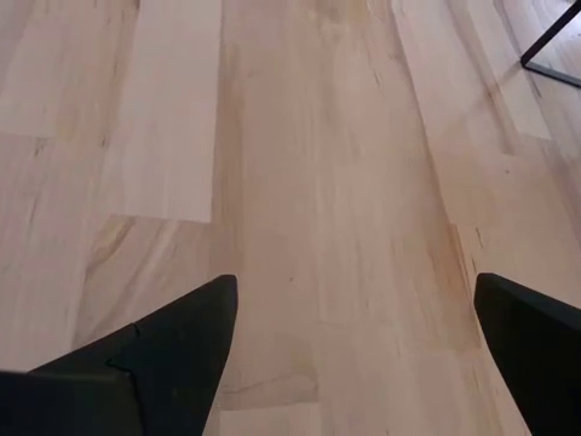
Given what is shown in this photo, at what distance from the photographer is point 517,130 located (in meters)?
0.298

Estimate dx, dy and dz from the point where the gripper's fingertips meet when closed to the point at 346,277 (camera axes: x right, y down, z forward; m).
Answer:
(0.008, 0.010, 0.083)

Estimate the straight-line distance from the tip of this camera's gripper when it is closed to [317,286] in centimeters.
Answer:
7.8

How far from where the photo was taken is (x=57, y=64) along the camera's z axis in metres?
0.198

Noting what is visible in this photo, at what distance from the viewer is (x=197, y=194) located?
7.40 inches

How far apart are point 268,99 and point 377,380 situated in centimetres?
16.0

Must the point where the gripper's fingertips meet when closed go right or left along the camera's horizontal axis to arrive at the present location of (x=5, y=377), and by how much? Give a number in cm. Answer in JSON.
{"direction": "left", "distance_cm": 4.8}

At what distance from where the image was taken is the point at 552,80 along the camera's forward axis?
35.8 centimetres

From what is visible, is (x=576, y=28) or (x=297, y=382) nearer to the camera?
(x=297, y=382)

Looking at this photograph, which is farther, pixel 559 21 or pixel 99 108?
pixel 559 21

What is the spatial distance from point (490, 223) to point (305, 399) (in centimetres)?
16.1

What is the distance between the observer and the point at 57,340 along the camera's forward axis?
14.5 cm

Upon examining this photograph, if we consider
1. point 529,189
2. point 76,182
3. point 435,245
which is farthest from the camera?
point 529,189

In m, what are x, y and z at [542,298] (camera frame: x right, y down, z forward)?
(0.056, 0.018, 0.082)

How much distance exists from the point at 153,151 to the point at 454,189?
177mm

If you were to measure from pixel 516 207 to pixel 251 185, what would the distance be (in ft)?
0.596

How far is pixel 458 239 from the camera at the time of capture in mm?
225

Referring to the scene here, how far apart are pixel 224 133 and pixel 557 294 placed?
22.0 cm

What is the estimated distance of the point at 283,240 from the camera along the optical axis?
0.190 m

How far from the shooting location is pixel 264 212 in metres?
0.194

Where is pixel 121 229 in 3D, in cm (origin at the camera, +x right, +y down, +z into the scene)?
(-6.9, 0.5, 17.0)

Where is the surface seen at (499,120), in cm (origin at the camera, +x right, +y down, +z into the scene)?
(16.5, -7.7, 29.7)

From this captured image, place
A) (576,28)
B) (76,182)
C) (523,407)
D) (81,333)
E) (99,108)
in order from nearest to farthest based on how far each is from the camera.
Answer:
(523,407) → (81,333) → (76,182) → (99,108) → (576,28)

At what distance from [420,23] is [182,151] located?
0.809 feet

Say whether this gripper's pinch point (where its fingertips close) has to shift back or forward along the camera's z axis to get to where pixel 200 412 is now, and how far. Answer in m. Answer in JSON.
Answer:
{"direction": "back", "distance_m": 0.023}

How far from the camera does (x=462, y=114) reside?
0.284 m

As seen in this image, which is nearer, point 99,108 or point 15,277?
point 15,277
